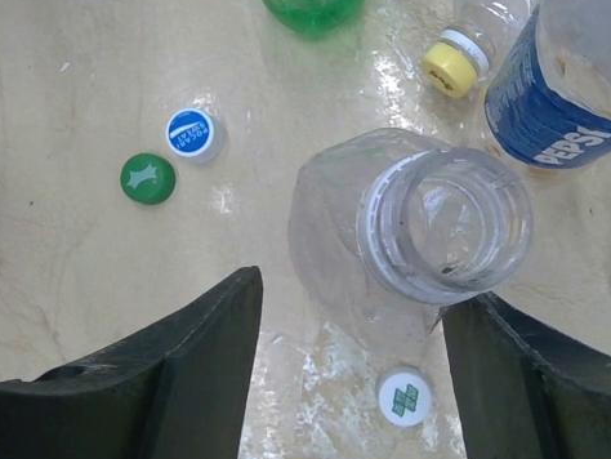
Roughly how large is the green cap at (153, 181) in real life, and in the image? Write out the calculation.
True size ≈ 3.1 cm
Opposite edges: (123, 166), (172, 191)
Apparent size = sqrt((172 - 123)^2 + (191 - 166)^2) = 55 px
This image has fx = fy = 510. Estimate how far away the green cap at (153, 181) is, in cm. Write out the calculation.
Distance = focal length * true size / apparent size = 510 * 3.1 / 55 = 28.7 cm
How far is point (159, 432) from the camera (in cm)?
7.5
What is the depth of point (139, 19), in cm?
31.4
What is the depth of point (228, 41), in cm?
30.9
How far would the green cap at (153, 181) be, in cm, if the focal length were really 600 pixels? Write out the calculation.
Distance = focal length * true size / apparent size = 600 * 3.1 / 55 = 33.8 cm
